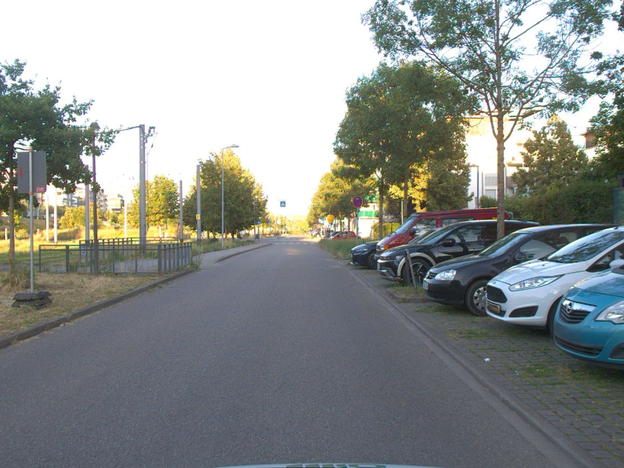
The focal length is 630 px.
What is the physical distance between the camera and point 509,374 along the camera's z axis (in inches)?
259

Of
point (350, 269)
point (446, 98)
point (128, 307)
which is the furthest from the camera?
point (350, 269)

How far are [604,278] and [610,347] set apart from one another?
951mm

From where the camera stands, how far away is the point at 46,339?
8991 millimetres

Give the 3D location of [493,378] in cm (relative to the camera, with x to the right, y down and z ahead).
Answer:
(188, 142, 654)

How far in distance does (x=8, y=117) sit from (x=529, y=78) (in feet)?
38.5

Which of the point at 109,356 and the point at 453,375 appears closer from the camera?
the point at 453,375

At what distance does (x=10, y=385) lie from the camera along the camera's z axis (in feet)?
20.8

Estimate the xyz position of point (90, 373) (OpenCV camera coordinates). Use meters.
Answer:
(-2.38, 1.43, 6.74)

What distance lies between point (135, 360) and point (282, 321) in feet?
11.1

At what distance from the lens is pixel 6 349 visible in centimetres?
850

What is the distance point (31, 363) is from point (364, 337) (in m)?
4.36

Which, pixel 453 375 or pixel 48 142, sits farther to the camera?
pixel 48 142

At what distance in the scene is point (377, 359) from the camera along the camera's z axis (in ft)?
24.7

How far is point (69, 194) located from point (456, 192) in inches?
1974

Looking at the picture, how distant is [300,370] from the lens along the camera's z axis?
681 centimetres

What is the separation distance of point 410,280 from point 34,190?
8304mm

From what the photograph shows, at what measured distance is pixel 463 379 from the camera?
6.68 meters

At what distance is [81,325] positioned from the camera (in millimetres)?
10483

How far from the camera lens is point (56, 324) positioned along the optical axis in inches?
405

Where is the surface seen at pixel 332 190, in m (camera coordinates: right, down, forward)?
(1.92, -3.86, 58.91)

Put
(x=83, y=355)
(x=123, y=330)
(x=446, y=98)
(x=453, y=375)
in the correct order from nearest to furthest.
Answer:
(x=453, y=375) → (x=83, y=355) → (x=123, y=330) → (x=446, y=98)

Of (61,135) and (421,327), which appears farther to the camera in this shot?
(61,135)
